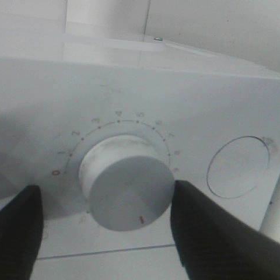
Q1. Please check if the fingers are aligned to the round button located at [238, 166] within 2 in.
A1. No

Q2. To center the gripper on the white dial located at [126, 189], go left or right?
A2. Looks like right.

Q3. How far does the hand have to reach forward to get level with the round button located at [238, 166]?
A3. 2.6 cm forward.

